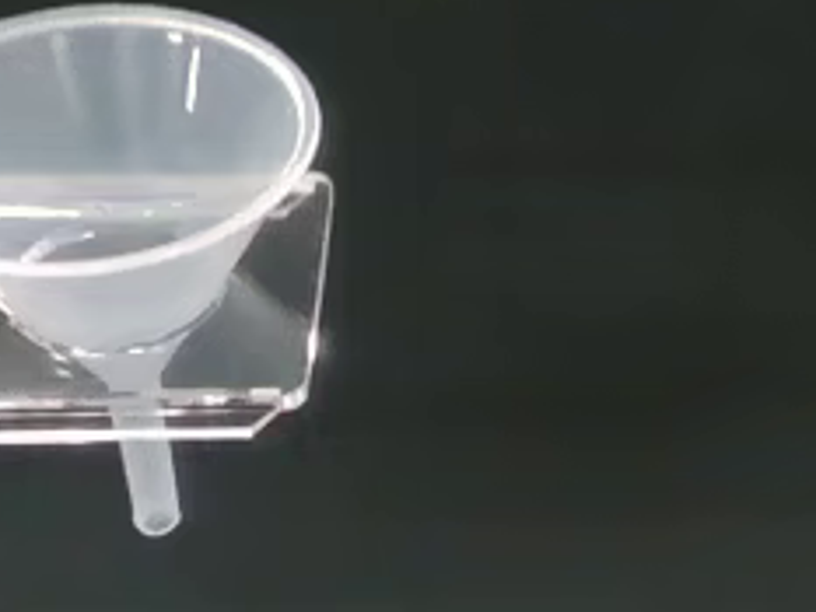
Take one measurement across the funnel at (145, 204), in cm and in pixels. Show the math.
Real size ≈ 7.5 cm
Edge pixels: (11, 320), (298, 73)
Size in pixels = √((298 - 11)² + (320 - 73)²) = 379 px
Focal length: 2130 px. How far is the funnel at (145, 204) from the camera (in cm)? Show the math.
Distance from the camera = focal length · real size / size in pixels = 2130 · 7.5 / 379 = 42.2 cm
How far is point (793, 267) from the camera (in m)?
0.743
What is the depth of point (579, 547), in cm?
64.1
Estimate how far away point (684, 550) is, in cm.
64.0
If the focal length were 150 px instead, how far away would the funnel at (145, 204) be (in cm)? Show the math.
Distance from the camera = focal length · real size / size in pixels = 150 · 7.5 / 379 = 3.0 cm
